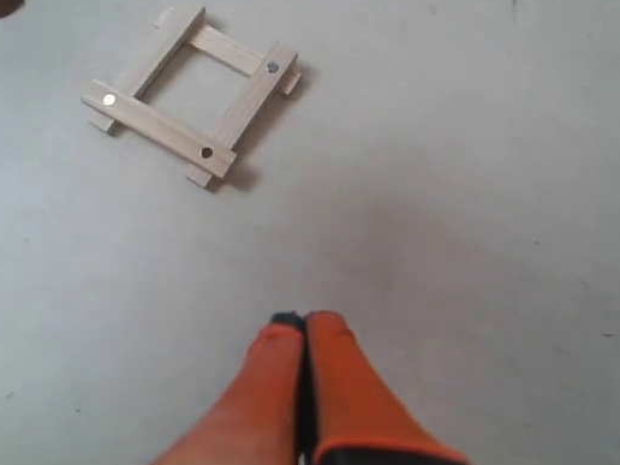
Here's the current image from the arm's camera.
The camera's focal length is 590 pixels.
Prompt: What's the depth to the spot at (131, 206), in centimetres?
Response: 37.3 centimetres.

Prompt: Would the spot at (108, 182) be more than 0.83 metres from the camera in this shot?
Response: no

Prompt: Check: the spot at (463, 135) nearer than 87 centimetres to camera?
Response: yes

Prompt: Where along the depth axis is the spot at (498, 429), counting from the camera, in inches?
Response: 12.9 inches from the camera.

